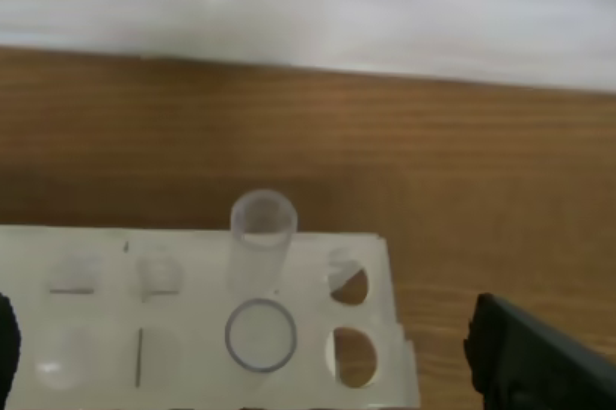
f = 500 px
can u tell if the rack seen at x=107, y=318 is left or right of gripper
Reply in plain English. To center on the rack seen at x=107, y=318, the arm must translate left.
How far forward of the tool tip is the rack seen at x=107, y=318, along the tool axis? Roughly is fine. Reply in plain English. Counting only the direction the gripper points, the rack seen at x=107, y=318 is ahead of the jaw tips by 4cm.
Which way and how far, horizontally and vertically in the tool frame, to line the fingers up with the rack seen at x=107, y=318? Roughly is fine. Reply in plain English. The sideways and vertical offset from the gripper's axis to the rack seen at x=107, y=318 is 4cm to the left and 4cm down.
